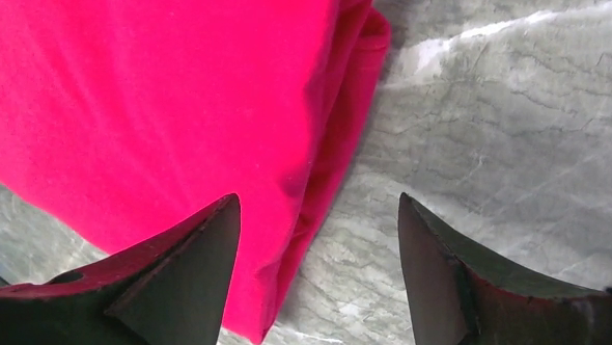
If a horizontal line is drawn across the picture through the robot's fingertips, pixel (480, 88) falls above it.
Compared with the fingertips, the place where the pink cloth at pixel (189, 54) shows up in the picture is higher.
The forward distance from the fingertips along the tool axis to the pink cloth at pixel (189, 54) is 4.8 cm.
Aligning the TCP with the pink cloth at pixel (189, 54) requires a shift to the left.
